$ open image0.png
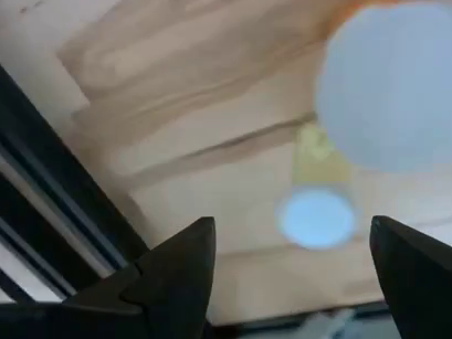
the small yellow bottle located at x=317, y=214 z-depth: 12.0 cm
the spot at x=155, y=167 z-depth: 20.1 cm
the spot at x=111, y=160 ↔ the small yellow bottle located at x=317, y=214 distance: 12.9 cm
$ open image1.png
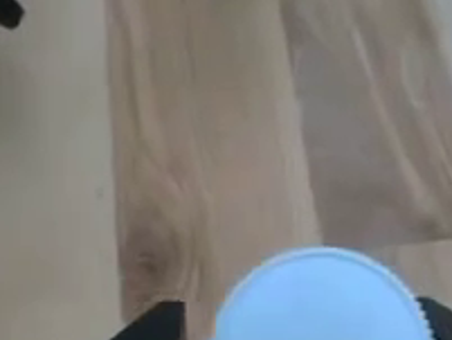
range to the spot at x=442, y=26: 17.4 cm
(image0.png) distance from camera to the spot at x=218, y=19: 15.0 cm
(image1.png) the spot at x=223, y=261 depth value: 15.5 cm
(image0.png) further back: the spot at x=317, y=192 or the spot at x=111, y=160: the spot at x=111, y=160
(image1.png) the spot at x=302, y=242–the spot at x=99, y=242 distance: 4.4 cm
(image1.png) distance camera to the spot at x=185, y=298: 15.2 cm
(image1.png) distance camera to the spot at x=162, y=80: 17.6 cm
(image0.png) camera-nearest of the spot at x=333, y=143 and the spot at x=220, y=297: the spot at x=333, y=143
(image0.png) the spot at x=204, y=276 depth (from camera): 9.1 cm
